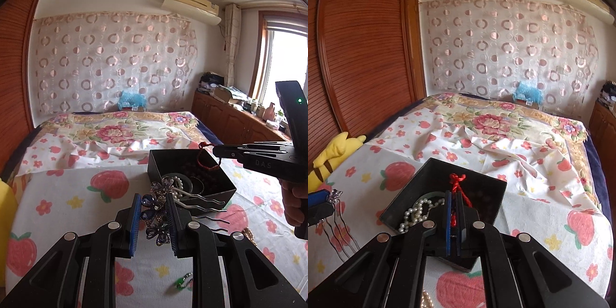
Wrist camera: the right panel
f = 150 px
Based on this photo, what's the distance between the surface at (475, 54) and the open black box near (415, 189)?
A: 75.4 inches B: 149.6 inches
A
The open black box near (415, 189) and the surface at (357, 156): which is further from the camera?
A: the open black box near (415, 189) B: the surface at (357, 156)
B
Give an estimate of the distance between the surface at (357, 156) and the surface at (470, 270).
A: 15.0 inches B: 26.9 inches
A
If I'm looking through this camera, how far away is the surface at (475, 54)?
A: 28.6 inches B: 61.4 inches
B
Which is nearer in depth, the surface at (406, 182) or the surface at (470, 144)?
A: the surface at (406, 182) B: the surface at (470, 144)
A
Where along the depth axis is the surface at (470, 270), counting from the camera?
A: 2.4 inches B: 4.4 inches
B
